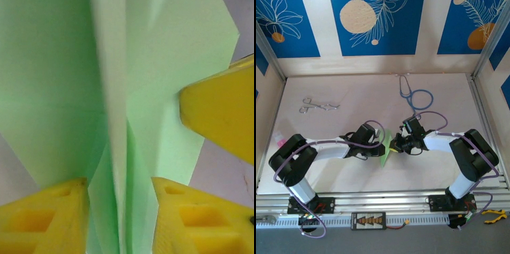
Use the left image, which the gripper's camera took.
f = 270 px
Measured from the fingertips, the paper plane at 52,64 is 5 cm away.
